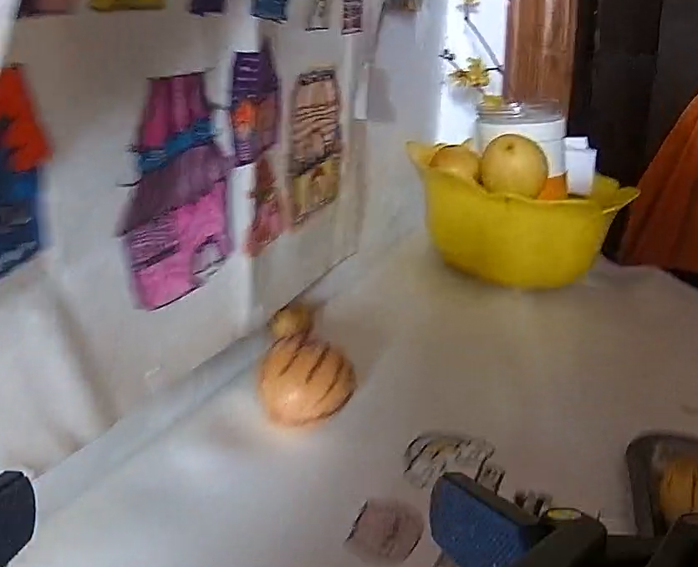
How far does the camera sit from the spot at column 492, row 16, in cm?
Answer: 60.0cm
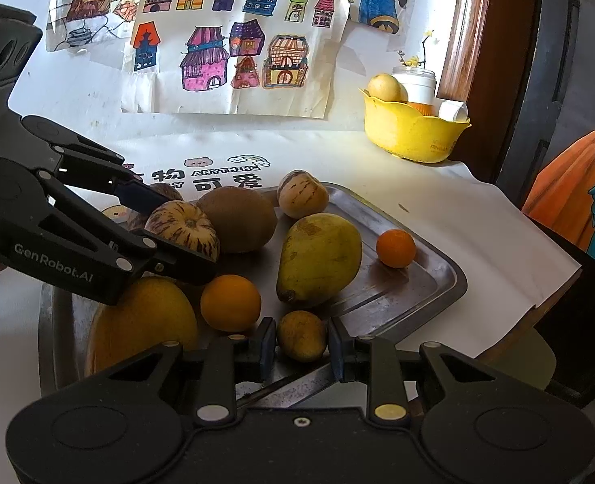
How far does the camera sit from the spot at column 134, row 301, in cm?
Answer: 11.0cm
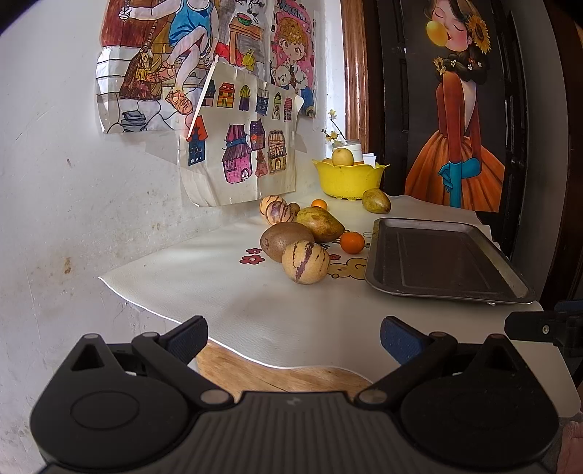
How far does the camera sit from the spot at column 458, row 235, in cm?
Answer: 42.2cm
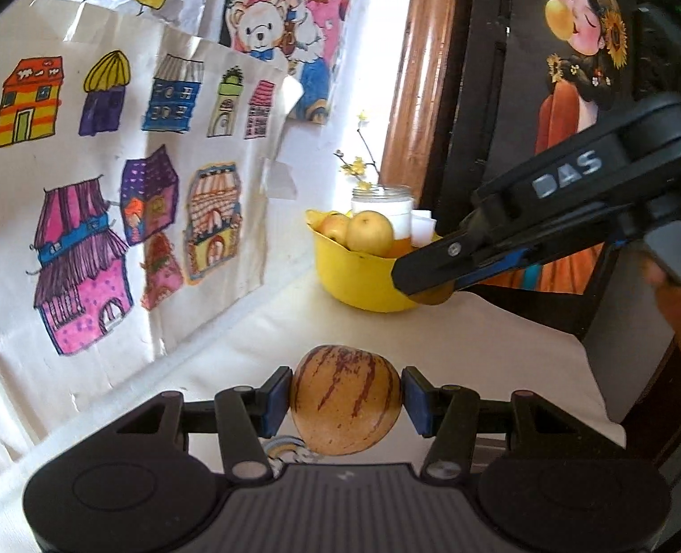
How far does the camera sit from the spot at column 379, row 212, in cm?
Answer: 36.4cm
